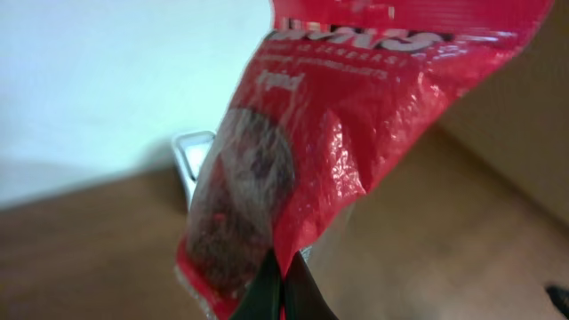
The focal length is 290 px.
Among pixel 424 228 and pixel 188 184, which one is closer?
pixel 188 184

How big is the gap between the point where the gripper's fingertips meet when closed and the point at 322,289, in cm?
42.0

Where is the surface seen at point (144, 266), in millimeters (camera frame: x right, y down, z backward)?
(-210, 157, -427)

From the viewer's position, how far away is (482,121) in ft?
2.607

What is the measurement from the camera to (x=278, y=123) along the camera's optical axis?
0.098 meters

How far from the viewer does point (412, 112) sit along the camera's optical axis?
83 mm

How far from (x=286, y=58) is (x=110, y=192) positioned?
1.642 feet

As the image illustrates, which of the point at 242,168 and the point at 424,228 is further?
the point at 424,228

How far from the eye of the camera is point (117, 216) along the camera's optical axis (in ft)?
1.534

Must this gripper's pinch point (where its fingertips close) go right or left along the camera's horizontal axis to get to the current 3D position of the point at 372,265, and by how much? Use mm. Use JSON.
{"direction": "right", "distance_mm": 160}

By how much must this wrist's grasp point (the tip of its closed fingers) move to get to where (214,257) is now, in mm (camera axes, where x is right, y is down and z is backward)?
(-25, 2, -13)

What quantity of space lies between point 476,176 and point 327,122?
88.9 centimetres

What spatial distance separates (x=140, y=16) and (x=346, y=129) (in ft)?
1.297

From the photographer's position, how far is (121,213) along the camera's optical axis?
47.2 cm

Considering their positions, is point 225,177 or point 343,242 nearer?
point 225,177

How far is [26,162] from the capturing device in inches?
16.77

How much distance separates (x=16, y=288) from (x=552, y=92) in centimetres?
104.9

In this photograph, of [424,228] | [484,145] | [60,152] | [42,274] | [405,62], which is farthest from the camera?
[484,145]

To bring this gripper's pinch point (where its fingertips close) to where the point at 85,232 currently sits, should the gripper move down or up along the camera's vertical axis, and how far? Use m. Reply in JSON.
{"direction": "down", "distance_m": 0.076}

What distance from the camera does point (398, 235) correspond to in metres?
0.589

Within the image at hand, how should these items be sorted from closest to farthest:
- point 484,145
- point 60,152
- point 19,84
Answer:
point 19,84 → point 60,152 → point 484,145

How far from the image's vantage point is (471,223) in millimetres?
667

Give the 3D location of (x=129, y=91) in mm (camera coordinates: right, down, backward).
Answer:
(-237, -106, -436)

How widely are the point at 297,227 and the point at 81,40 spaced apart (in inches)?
16.13

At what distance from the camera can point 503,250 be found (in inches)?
25.01

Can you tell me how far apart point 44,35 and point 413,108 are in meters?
0.424

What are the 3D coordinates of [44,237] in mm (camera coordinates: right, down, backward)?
(-352, 112, -418)
